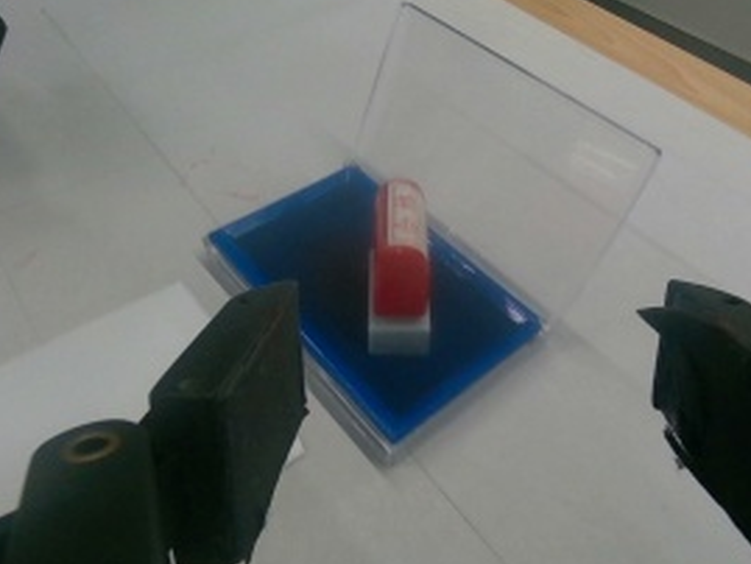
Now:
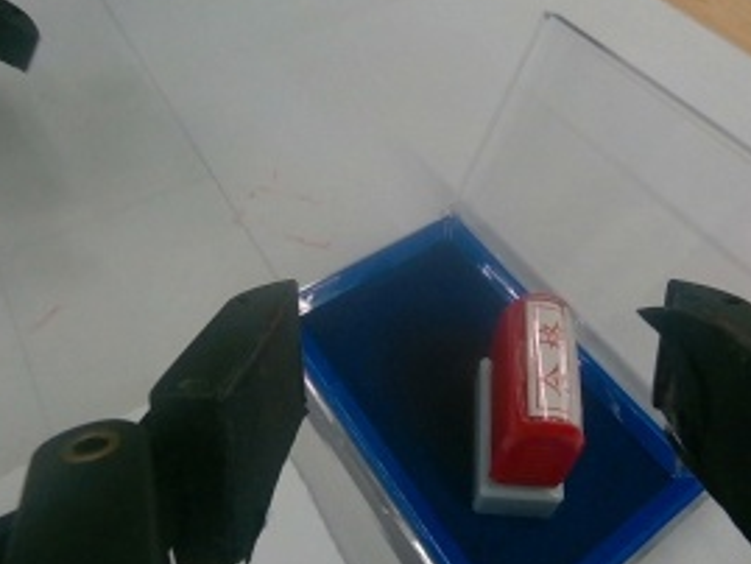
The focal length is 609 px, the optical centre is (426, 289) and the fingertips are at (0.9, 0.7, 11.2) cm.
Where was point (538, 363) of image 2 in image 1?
[393, 217]
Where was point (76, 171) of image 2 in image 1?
[45, 155]
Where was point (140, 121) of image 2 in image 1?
[96, 116]
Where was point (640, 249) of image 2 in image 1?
[492, 179]
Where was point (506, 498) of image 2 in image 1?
[388, 331]
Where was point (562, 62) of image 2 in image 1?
[420, 41]
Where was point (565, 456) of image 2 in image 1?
[418, 280]
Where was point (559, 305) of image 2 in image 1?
[412, 187]
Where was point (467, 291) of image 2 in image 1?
[365, 217]
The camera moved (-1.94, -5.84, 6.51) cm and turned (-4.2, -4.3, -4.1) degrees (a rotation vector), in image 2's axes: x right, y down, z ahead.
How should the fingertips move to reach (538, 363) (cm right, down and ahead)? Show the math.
In image 1: (393, 217)
Lens distortion: small
With the camera's turn undone = (393, 217) rotated by (4.2, 4.3, 4.1) degrees = (446, 171)
Parallax in y = 171 - 363 = -192 px
Pixels from centre = 171 - 289 = -118 px
Depth = (focal length * move down - pixels from centre * move ahead) / parallax = (609 * (-5.84) - (-118) * 6.51) / (-192) = (-3556.56 - (-768.18)) / (-192) = -2788.38 / (-192) = 14.5 cm
Right of the camera = (x - centre x) * depth / focal length = (538 - 426) * 14.5 / 609 = 2.7 cm
Down from the camera = (y - centre y) * depth / focal length = (363 - 289) * 14.5 / 609 = 1.8 cm
Offset = (right, down, depth) - fingertips = (2.7, 1.8, 14.5) - (0.9, 0.7, 11.2) = (1.8, 1.1, 3.3) cm
Between the fingers? no
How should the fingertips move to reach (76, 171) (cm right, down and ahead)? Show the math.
In image 1: (45, 155)
Lens distortion: small
With the camera's turn undone = (45, 155) rotated by (4.2, 4.3, 4.1) degrees = (111, 89)
Parallax in y = 89 - 171 = -82 px
Pixels from centre = 89 - 289 = -200 px
Depth = (focal length * move down - pixels from centre * move ahead) / parallax = (609 * (-5.84) - (-200) * 6.51) / (-82) = (-3556.56 - (-1302)) / (-82) = -2254.56 / (-82) = 27.5 cm
Right of the camera = (x - centre x) * depth / focal length = (76 - 426) * 27.5 / 609 = -15.8 cm
Down from the camera = (y - centre y) * depth / focal length = (171 - 289) * 27.5 / 609 = -5.3 cm
Offset = (right, down, depth) - fingertips = (-15.8, -5.3, 27.5) - (0.9, 0.7, 11.2) = (-16.7, -6.0, 16.3) cm
Between the fingers? no
